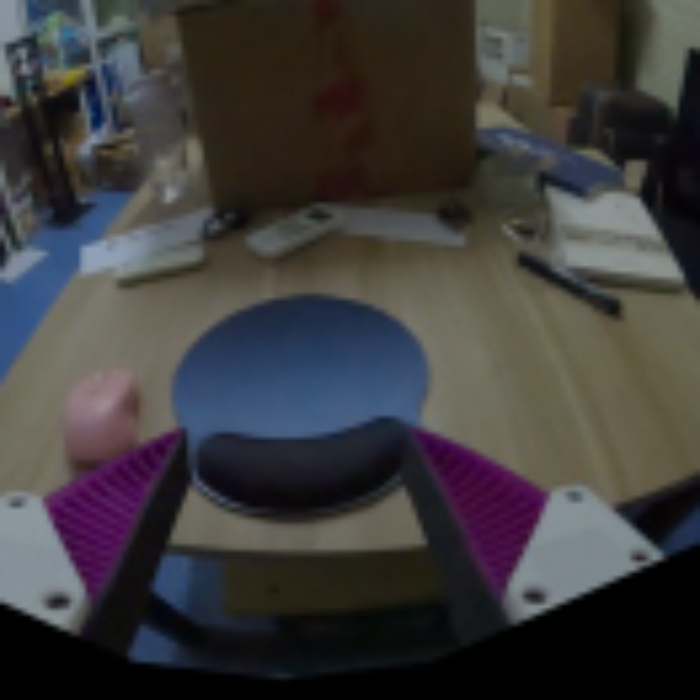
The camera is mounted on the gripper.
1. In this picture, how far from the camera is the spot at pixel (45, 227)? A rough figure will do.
~228 cm.
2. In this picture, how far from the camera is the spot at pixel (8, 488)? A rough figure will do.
~32 cm.
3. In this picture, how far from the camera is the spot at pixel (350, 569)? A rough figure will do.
~57 cm.
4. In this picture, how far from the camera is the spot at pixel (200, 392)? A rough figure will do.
~41 cm.
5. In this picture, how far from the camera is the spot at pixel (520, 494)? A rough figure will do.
~11 cm.
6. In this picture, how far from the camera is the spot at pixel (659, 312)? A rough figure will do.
~45 cm.
